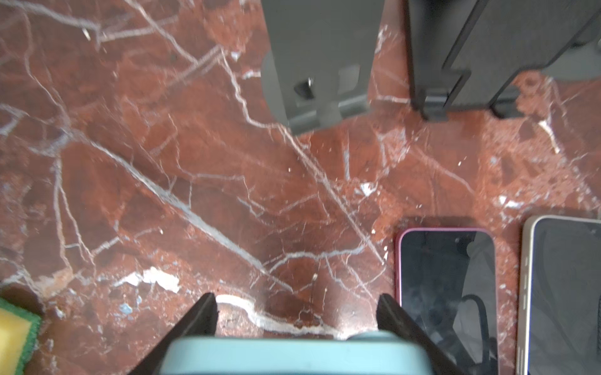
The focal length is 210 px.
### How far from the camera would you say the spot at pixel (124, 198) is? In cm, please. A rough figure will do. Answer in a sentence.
The z-distance from the camera to the spot at pixel (124, 198) is 18 centimeters.

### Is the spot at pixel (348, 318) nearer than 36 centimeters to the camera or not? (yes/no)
yes

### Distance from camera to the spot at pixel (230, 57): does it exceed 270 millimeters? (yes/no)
no

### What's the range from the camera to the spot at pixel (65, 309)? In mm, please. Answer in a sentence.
The distance between the lens and the spot at pixel (65, 309) is 176 millimeters.

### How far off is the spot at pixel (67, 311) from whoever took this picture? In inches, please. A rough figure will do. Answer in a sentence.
The camera sees the spot at pixel (67, 311) at a depth of 7 inches.

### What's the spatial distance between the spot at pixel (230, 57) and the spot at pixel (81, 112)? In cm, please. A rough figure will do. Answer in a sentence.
The spot at pixel (230, 57) and the spot at pixel (81, 112) are 14 centimeters apart.

